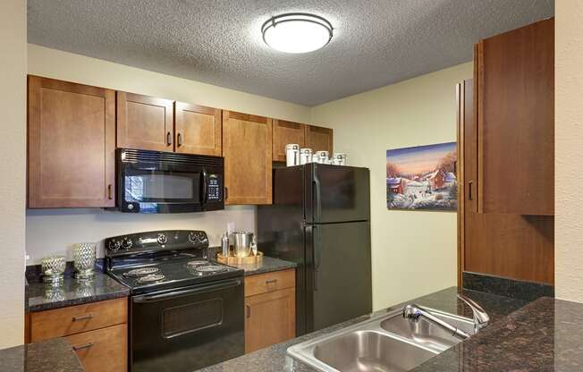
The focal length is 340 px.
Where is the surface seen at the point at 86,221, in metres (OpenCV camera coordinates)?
(-1.50, 0.26, 2.47)

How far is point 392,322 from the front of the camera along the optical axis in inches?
62.7

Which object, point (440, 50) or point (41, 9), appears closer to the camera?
point (41, 9)

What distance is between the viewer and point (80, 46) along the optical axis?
2307 mm

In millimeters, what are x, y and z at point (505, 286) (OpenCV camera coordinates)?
(1141, 536, 1799)

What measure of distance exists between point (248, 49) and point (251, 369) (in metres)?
1.99

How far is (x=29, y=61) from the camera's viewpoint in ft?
7.39

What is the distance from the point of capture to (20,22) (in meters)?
1.39

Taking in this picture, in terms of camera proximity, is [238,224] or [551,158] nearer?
[551,158]

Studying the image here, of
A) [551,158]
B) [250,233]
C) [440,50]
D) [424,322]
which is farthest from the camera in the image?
[250,233]

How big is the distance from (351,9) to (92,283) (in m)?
2.28

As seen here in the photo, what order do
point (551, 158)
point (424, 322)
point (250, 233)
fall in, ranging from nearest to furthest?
point (551, 158) < point (424, 322) < point (250, 233)

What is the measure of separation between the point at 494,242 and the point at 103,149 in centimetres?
247

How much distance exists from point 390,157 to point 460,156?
3.76 ft

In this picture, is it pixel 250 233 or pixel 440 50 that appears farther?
pixel 250 233

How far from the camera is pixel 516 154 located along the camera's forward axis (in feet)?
4.41

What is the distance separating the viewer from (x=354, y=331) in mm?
1409

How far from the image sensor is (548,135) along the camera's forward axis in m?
1.26

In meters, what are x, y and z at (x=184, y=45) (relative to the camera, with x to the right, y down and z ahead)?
(-0.72, -0.95, 2.27)

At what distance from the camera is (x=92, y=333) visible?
189 cm

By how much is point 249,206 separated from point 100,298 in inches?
65.5

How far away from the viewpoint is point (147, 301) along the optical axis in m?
2.06

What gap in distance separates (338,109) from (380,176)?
2.99 ft
